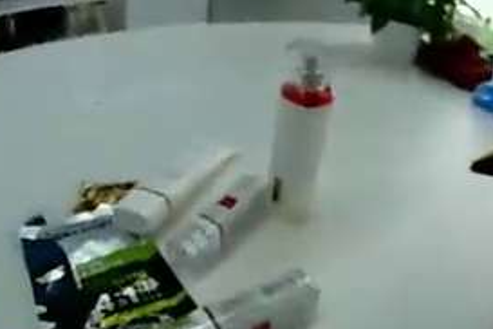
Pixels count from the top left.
Query: Would you mind estimating how wide the smaller white bottle at x=304, y=98 is? A rough figure will do. Tell me briefly.
Result: It measures about 4 cm.
Query: Please tell me the depth of the smaller white bottle at x=304, y=98 as seen from the camera. A rough figure will do. Tell me briefly.
Result: Around 31 cm.
